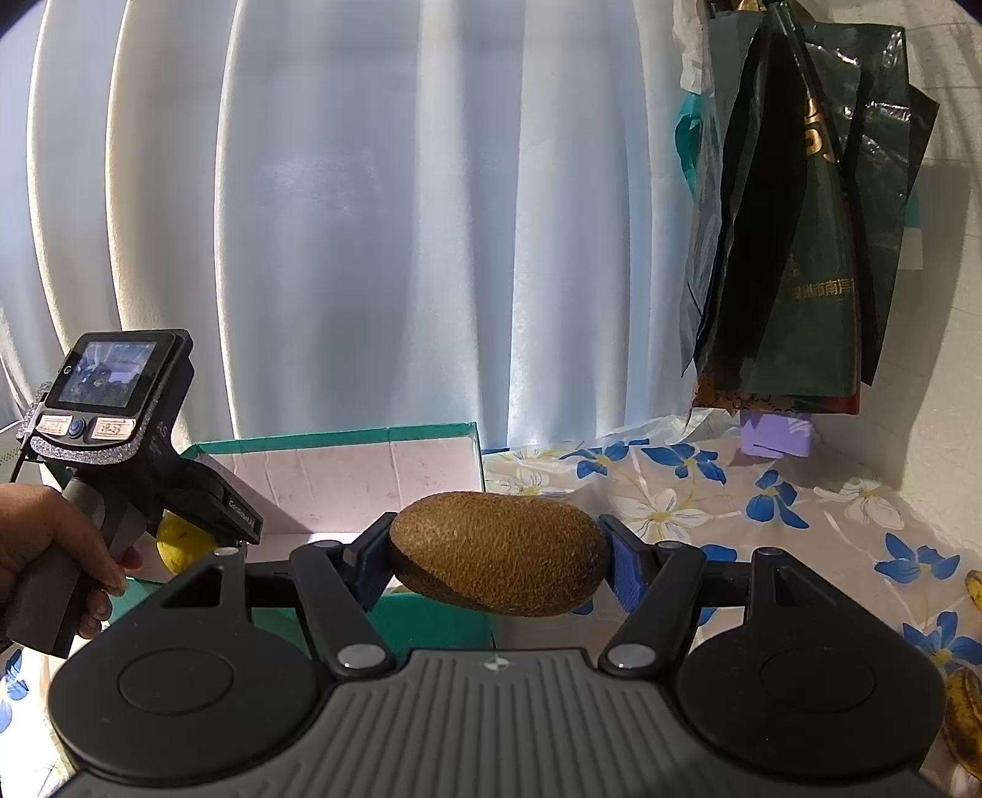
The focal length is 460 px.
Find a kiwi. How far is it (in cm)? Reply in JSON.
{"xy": [498, 553], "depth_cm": 10.8}
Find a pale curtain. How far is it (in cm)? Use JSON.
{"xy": [381, 215], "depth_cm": 45.5}
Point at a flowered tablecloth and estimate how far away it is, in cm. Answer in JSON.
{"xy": [768, 504], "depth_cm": 39.8}
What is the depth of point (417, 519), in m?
0.116
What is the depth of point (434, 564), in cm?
10.9
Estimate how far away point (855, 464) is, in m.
0.441
